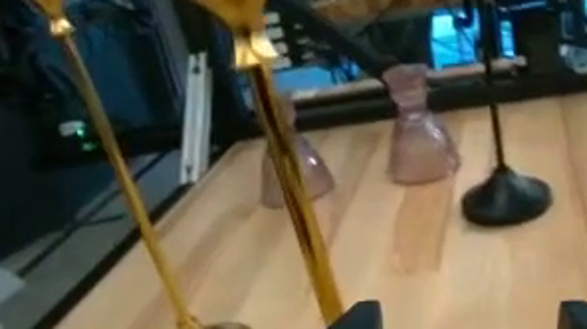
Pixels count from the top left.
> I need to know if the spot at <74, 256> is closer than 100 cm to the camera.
Yes
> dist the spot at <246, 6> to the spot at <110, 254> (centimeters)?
47.7 cm
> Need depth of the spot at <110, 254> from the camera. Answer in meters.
0.581 m
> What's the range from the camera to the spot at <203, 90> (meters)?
0.753 m
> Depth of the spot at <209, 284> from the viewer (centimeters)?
48.4 cm
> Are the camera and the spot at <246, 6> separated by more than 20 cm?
No
